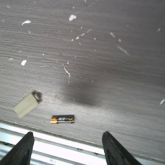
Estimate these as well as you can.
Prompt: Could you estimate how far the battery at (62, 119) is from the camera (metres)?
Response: About 0.160 m

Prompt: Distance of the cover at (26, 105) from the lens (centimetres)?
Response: About 15.4 cm

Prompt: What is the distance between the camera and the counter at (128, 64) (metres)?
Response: About 0.154 m

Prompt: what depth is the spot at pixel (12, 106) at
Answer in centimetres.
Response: About 16.2 cm

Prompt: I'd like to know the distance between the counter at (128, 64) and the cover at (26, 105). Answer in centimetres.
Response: About 18.1 cm

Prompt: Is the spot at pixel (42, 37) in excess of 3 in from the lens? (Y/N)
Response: Y

